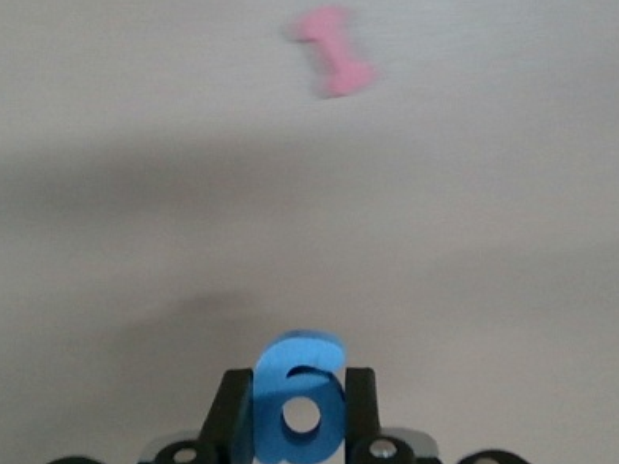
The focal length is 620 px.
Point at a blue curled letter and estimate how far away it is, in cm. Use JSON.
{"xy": [298, 365], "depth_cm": 14.7}
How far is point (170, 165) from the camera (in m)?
0.225
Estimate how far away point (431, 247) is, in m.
0.237
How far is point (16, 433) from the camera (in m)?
0.234
